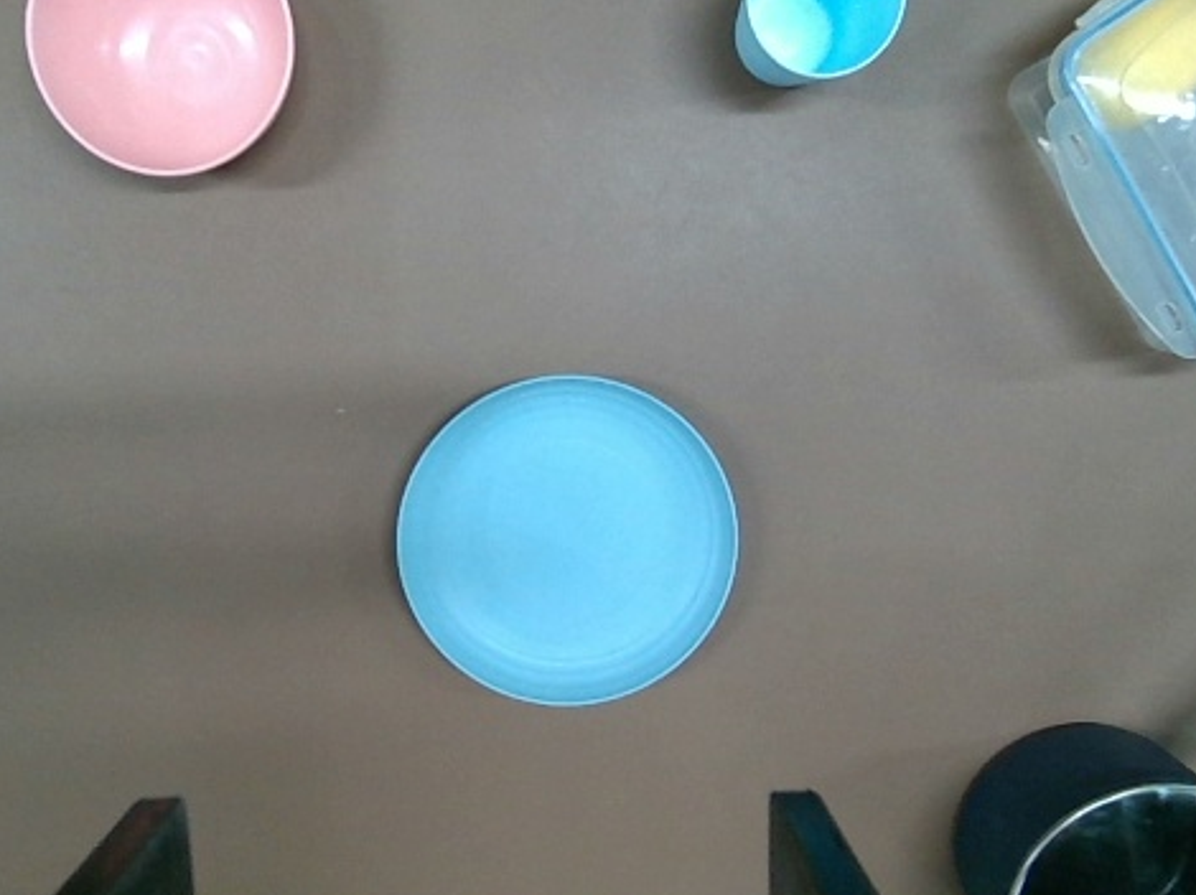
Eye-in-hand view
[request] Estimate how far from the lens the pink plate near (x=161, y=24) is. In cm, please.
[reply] Approximately 53.6 cm.
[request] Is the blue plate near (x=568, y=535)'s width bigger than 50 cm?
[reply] no
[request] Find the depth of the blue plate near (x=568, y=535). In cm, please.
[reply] 59.7 cm from the camera.
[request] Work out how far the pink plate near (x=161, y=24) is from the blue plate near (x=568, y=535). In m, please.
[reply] I'd say 0.368 m.
